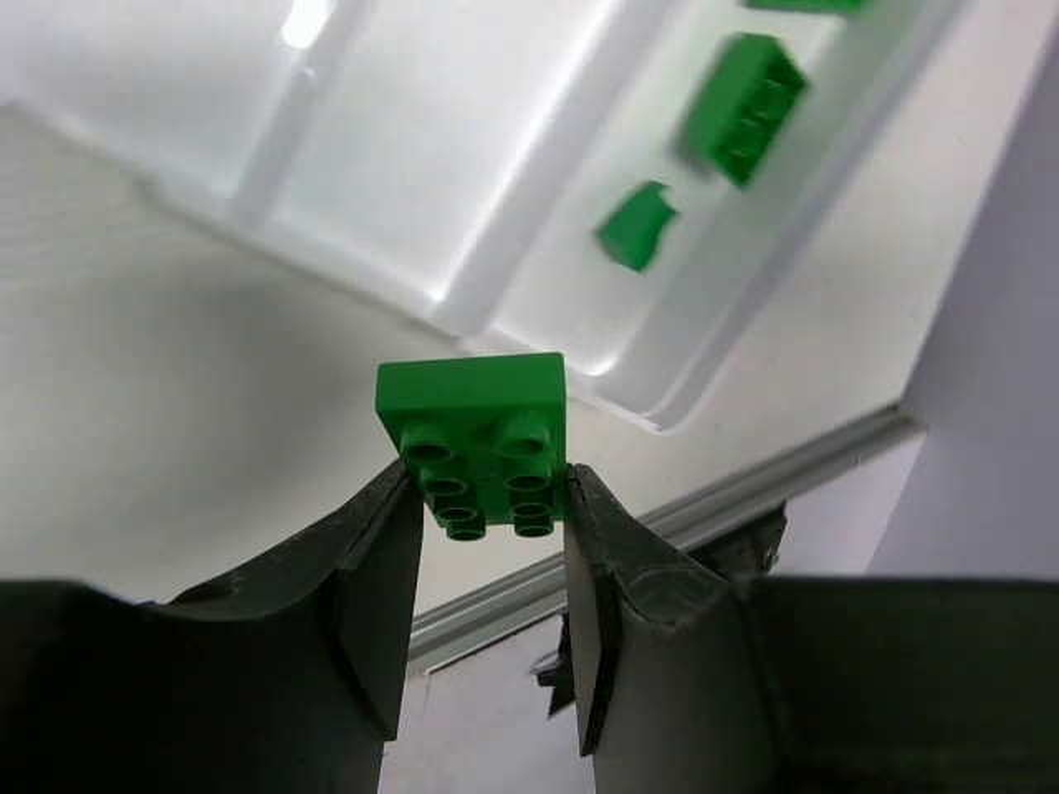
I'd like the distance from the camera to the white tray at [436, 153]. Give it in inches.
8.4 inches

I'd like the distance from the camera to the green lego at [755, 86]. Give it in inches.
9.6 inches

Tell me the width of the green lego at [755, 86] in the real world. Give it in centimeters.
3.4 centimeters

